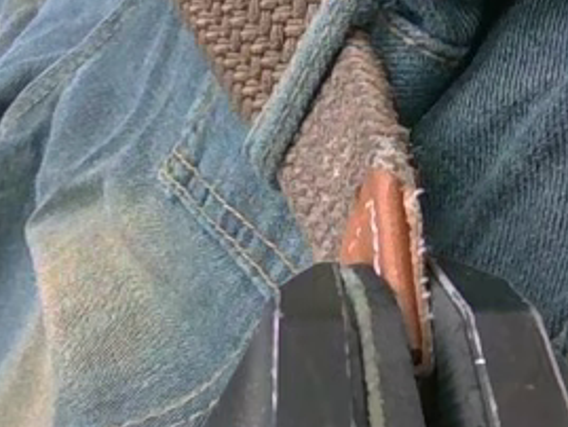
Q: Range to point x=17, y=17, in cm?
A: I'd say 34.3 cm.
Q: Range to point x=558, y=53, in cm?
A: I'd say 11.3 cm.
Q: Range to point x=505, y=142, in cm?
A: I'd say 11.5 cm.
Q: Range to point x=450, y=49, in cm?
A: I'd say 12.4 cm.
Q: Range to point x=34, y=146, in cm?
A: I'd say 28.8 cm.
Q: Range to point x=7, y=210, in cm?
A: I'd say 29.3 cm.
